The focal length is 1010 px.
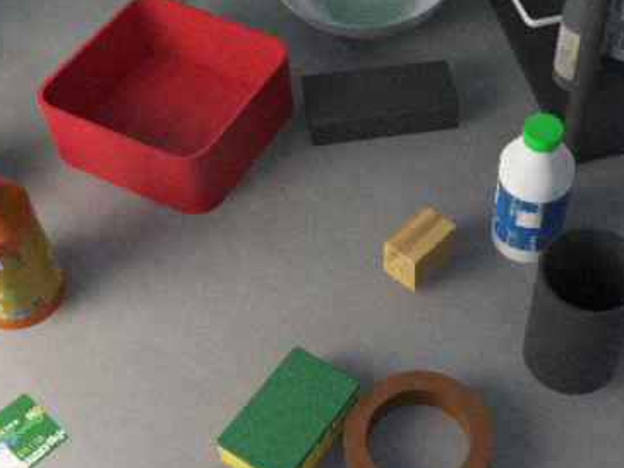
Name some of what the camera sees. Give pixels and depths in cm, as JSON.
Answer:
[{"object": "block", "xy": [420, 247], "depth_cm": 80.9}, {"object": "mug", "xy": [585, 282], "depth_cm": 76.8}]

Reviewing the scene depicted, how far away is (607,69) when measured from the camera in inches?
37.57

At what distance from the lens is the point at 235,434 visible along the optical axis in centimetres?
73.5

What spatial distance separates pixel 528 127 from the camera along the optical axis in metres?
0.751

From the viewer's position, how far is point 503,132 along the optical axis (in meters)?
0.932

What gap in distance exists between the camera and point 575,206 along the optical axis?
0.873 metres

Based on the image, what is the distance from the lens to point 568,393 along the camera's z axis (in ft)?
2.500

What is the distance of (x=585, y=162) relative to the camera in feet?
2.963

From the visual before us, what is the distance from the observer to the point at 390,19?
1.029 m
